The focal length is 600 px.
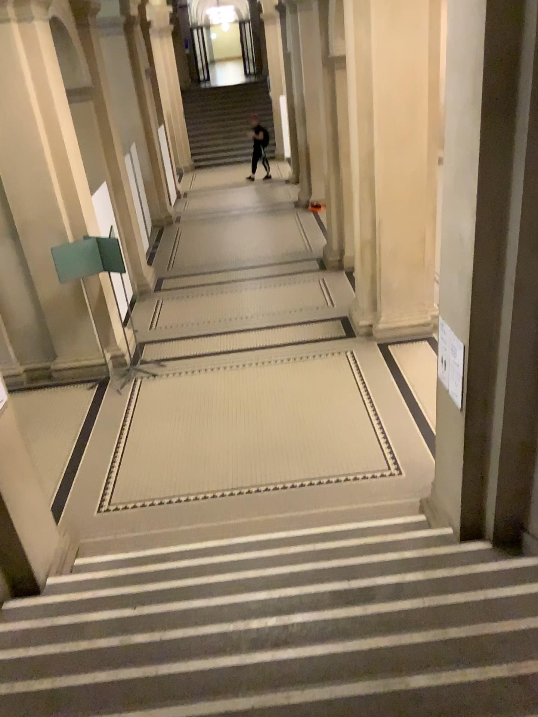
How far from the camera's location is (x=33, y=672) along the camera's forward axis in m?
2.94

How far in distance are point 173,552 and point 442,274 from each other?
2818mm

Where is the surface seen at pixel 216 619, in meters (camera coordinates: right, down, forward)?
(-0.29, 1.49, 3.31)

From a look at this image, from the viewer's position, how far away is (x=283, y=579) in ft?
12.3

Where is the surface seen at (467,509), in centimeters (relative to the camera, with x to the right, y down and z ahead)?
(132, 105, 391)

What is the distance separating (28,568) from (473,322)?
10.7 ft

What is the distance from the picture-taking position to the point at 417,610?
310cm

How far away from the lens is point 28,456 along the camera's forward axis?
4188 millimetres

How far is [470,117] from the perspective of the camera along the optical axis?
2969 millimetres

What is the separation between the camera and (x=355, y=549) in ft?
13.7

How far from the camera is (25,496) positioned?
155 inches

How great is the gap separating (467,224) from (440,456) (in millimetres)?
1628

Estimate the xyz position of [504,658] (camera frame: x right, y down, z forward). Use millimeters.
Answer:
(1041, 1353, 2621)

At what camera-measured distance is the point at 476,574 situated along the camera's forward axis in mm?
3504

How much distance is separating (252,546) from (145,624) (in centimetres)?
125

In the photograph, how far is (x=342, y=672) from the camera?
2.63 m
